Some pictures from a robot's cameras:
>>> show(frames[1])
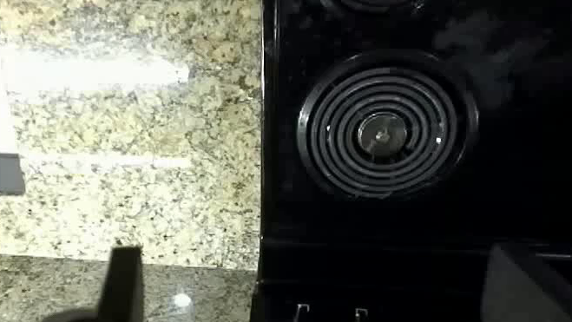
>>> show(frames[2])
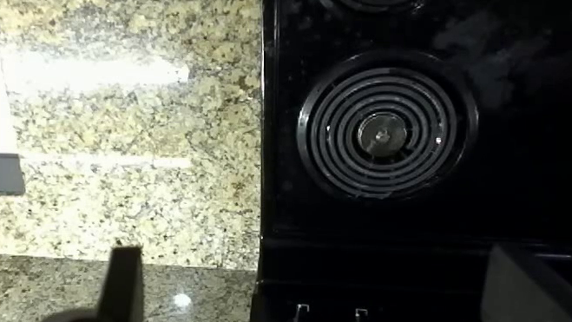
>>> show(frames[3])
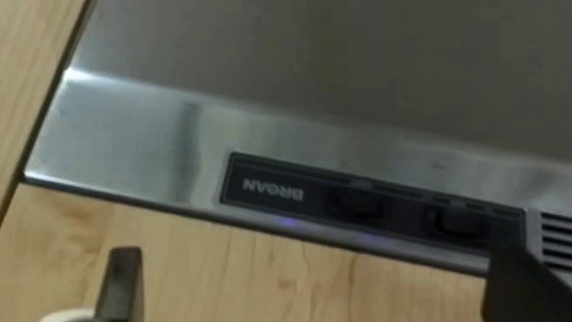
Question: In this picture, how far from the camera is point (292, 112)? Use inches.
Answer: 13.6 in

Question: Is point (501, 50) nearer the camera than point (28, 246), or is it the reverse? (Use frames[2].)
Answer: point (501, 50)

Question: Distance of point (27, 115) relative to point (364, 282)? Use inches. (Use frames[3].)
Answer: 7.6 in

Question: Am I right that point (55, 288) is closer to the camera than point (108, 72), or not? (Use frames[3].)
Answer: yes

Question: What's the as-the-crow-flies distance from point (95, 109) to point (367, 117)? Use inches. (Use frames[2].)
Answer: 15.0 in

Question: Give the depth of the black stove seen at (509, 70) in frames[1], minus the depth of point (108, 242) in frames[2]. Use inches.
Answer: -7.1 in

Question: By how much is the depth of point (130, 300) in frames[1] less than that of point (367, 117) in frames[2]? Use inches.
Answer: 28.1 in

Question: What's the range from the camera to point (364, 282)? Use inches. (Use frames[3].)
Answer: 11.7 in

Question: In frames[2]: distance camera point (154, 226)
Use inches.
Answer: 38.5 in

